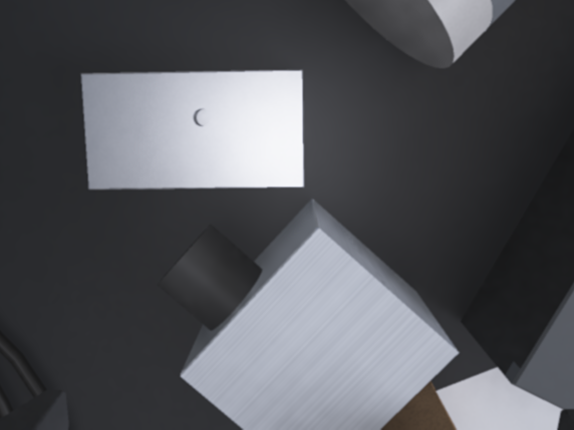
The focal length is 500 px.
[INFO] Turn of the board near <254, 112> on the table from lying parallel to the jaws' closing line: 2°
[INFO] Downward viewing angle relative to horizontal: 79°
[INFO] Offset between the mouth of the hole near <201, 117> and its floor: 0.7 centimeters
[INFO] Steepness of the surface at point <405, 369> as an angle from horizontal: 0°
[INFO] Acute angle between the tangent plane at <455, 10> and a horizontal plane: 40°
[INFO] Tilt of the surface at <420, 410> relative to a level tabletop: 90°
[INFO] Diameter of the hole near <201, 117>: 0.7 centimeters
